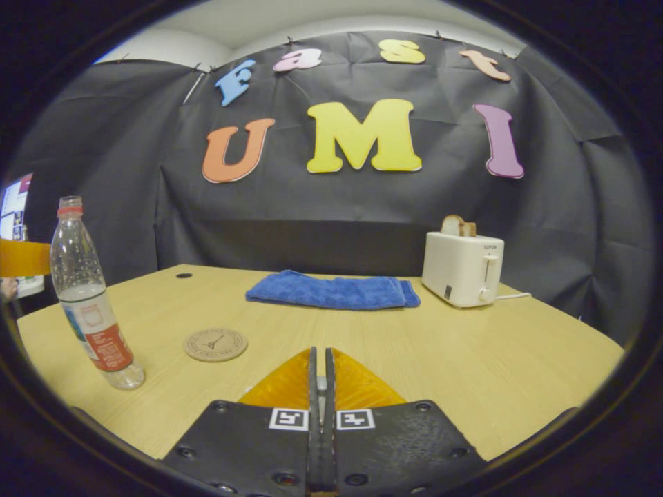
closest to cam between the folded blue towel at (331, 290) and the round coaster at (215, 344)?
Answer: The round coaster
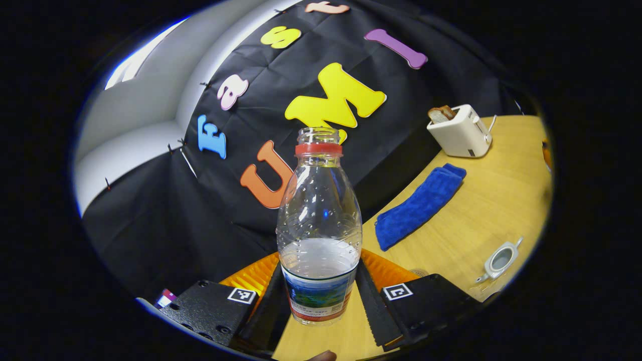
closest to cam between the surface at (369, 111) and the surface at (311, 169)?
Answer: The surface at (311, 169)
